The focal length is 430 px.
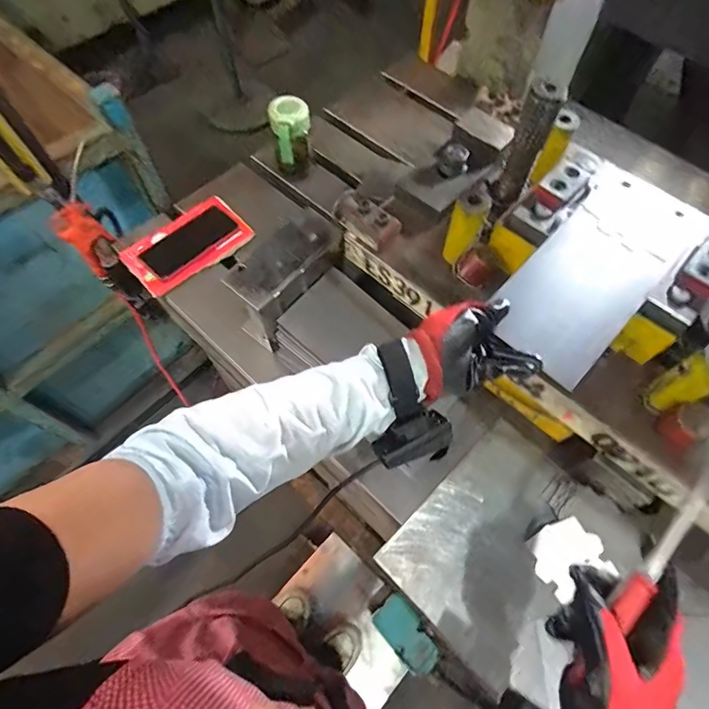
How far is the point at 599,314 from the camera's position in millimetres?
448

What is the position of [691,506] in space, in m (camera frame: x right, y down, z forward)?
(0.240, 0.108, 0.298)

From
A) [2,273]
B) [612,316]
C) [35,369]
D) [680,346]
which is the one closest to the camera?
[612,316]

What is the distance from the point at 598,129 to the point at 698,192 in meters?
0.31

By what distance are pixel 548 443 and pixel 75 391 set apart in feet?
3.96

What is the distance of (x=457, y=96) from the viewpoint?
101.8 centimetres

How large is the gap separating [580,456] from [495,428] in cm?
11.3

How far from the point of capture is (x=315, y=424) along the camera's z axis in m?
0.35

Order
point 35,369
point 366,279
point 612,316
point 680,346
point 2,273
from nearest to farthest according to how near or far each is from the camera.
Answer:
point 612,316 < point 680,346 < point 366,279 < point 2,273 < point 35,369

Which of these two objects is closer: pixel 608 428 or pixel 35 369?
pixel 608 428

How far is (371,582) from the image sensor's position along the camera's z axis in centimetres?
125.4

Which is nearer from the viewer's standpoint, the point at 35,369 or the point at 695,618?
the point at 695,618

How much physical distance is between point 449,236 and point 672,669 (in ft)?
1.50

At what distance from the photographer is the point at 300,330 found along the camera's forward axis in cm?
65.2

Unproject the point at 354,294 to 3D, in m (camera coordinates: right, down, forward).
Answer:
(0.002, -0.093, 0.677)

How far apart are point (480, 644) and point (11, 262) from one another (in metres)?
1.09

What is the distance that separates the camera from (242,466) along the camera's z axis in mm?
329

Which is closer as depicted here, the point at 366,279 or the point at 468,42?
the point at 366,279

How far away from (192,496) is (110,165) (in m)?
0.91

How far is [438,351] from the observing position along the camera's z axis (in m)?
0.39

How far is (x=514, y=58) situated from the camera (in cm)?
90.0

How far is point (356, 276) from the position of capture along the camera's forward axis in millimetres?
740

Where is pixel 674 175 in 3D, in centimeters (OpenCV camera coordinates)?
(86.5, -48.2, 114.6)
